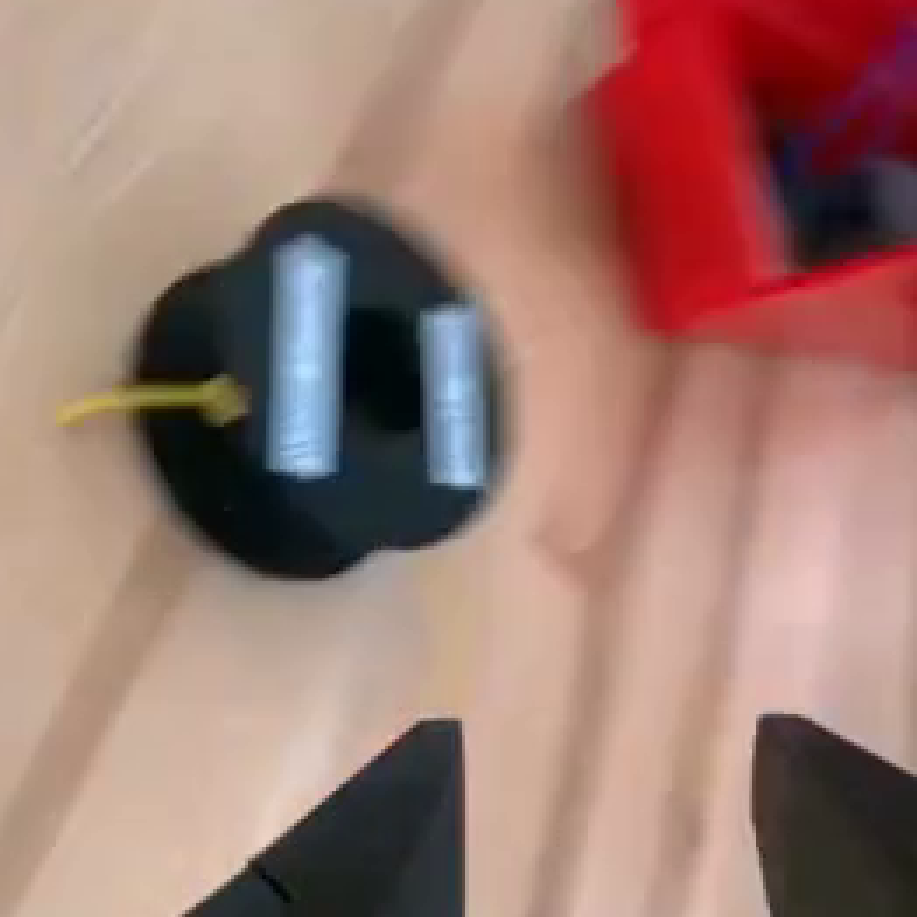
- How wide does the hand have to open to take the black plug?
- 7.1 centimetres
- How far away does the black plug sit from the point where this was shot?
- 20.0 centimetres
- Between the red bin @ (x=873, y=145) and the black plug @ (x=316, y=393), how far is it?
- 27.6 centimetres
